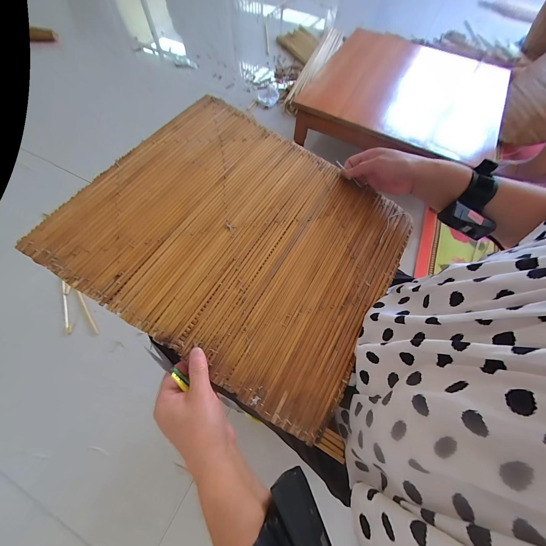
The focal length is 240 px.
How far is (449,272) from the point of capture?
0.894ft

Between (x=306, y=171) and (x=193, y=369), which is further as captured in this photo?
(x=306, y=171)

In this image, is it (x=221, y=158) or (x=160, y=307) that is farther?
(x=221, y=158)

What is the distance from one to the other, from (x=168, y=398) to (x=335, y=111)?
59.63 inches

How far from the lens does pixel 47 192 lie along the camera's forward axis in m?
0.988

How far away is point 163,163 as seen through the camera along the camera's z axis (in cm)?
37.6

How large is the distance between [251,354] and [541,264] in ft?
0.980

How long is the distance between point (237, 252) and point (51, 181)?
3.815 ft

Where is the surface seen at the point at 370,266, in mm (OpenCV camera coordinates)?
(156, -11, 380)

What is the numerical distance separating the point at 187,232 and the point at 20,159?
116.5 centimetres

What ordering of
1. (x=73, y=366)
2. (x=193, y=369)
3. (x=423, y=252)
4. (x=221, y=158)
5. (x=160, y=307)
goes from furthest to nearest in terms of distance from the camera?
(x=423, y=252) > (x=73, y=366) > (x=221, y=158) > (x=160, y=307) > (x=193, y=369)

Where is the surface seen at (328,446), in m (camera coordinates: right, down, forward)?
(0.072, 0.224, 0.306)

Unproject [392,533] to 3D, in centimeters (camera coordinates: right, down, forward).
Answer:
(9.8, 21.4, 19.5)

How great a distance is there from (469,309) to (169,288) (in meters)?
0.336

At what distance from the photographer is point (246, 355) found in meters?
0.310

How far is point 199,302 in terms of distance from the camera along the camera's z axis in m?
0.322

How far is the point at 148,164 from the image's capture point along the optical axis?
369 mm

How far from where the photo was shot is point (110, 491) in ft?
1.894

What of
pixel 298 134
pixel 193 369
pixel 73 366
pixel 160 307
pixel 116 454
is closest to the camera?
pixel 193 369

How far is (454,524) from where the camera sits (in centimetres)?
15.8

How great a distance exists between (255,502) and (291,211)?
365mm

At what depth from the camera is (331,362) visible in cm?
32.7
